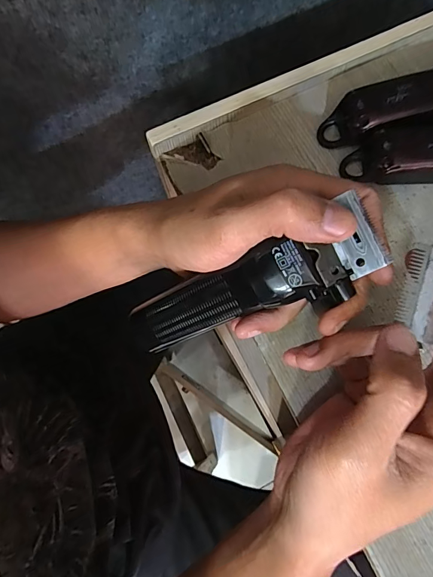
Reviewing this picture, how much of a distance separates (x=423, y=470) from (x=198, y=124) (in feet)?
0.859

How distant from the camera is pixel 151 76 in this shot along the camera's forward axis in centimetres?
47.2

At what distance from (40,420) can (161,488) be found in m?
0.198

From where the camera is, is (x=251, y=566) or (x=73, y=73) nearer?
(x=251, y=566)

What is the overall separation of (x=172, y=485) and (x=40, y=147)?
0.458 meters

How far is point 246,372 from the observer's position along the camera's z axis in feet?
1.817

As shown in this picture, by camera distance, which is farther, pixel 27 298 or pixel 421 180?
pixel 27 298

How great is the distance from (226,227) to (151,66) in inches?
13.93

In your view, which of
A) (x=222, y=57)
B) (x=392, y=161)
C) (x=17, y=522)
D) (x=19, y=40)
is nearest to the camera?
(x=392, y=161)

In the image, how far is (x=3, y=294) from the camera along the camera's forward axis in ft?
1.169

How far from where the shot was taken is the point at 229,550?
258 millimetres

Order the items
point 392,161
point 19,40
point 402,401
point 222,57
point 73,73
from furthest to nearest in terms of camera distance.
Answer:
point 222,57 > point 73,73 > point 19,40 > point 392,161 > point 402,401

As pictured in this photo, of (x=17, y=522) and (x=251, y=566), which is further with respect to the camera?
(x=17, y=522)

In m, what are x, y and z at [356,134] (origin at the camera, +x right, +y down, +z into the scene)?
(0.102, -0.112, 0.282)

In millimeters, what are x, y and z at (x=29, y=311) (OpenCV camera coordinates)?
(-164, 19, 378)

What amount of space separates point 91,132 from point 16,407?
0.335 metres

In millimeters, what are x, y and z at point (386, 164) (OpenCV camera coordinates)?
(117, -86, 265)

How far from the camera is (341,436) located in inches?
6.89

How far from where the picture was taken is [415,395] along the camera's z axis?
164 millimetres

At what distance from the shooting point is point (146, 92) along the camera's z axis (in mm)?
491

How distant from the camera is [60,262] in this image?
0.316 m

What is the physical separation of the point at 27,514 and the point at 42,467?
4.2 cm

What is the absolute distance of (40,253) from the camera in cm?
32.3
